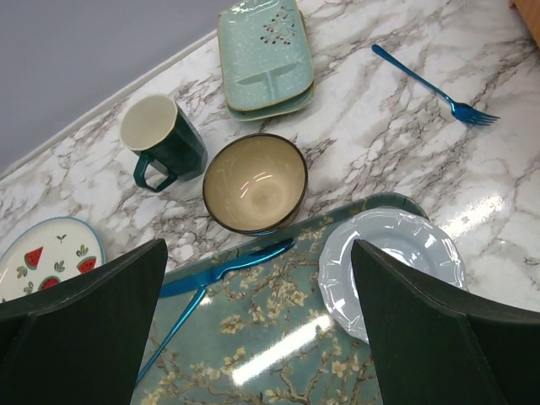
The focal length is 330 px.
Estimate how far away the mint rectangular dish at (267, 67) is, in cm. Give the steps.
True size ~ 13.7 cm
Edges: (221, 59), (308, 47)
Size in pixels = sqrt((308 - 221)**2 + (59 - 47)**2) = 88 px
Depth = focal length * true size / size in pixels = 330 * 13.7 / 88 = 51.4 cm
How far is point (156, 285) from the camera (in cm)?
13.9
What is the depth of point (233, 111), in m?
0.49
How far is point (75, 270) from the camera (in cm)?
48.5
